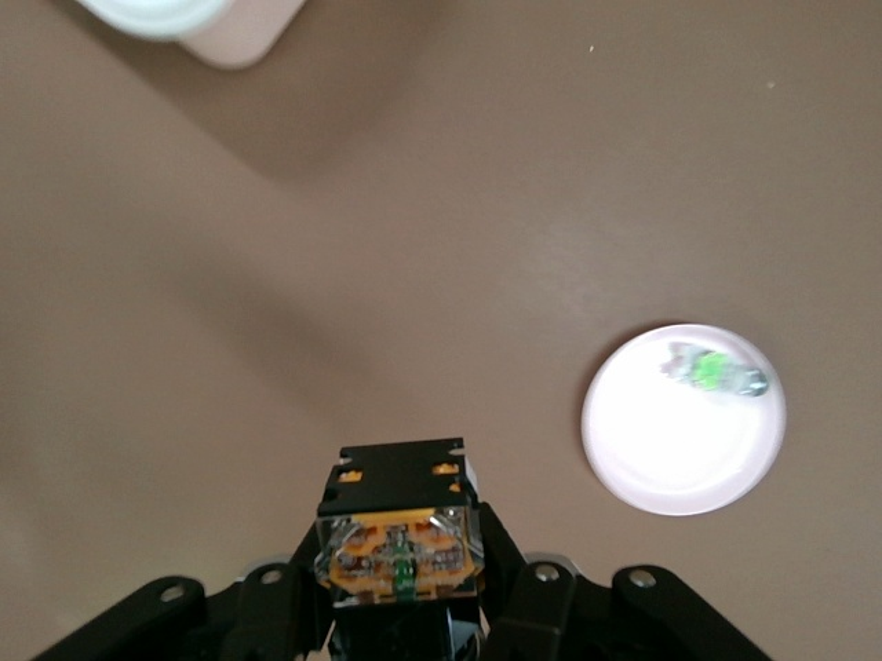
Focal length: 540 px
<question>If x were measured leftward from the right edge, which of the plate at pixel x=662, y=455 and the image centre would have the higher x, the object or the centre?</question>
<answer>The centre</answer>
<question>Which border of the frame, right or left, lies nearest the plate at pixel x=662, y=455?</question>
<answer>Right</answer>
